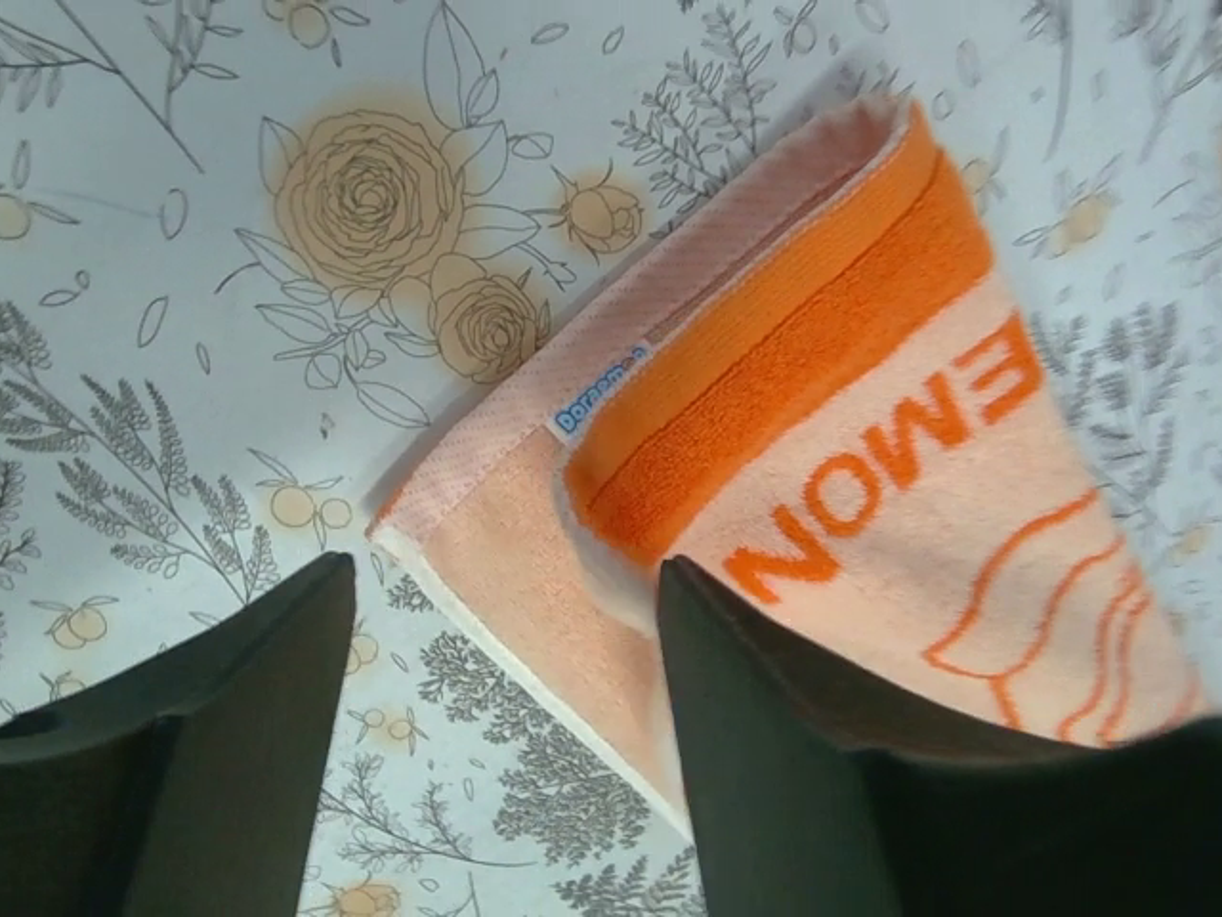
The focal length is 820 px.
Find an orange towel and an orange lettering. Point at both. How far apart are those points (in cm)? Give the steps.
Orange towel: at (827, 447), depth: about 22.9 cm
Orange lettering: at (934, 419), depth: about 23.6 cm
Gap in the image plane: about 3.5 cm
Depth gap = 23.6 - 22.9 = 0.7 cm
Total distance = sqrt(gap in the image plane^2 + depth gap^2) = sqrt(3.5^2 + 0.7^2) = 3.6 cm
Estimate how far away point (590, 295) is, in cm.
20.9
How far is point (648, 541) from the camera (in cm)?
22.0
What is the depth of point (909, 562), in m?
0.255
